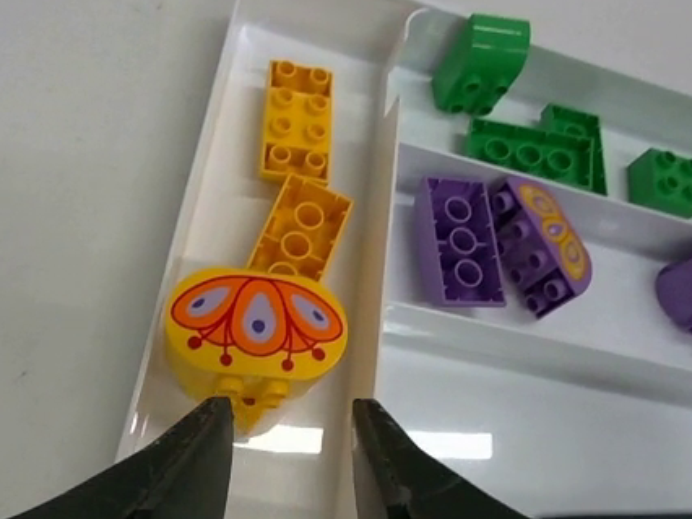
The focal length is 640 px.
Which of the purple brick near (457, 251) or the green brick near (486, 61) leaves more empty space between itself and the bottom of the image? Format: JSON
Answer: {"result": "the green brick"}
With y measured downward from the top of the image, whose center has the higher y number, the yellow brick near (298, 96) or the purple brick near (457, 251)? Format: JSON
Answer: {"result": "the purple brick"}
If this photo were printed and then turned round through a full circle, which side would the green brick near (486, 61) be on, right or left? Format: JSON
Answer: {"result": "right"}
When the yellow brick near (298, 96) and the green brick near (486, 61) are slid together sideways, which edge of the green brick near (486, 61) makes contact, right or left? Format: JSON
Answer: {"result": "left"}
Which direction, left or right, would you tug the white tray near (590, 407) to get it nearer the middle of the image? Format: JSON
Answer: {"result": "left"}
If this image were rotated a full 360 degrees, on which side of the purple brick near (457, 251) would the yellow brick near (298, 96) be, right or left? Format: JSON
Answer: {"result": "left"}
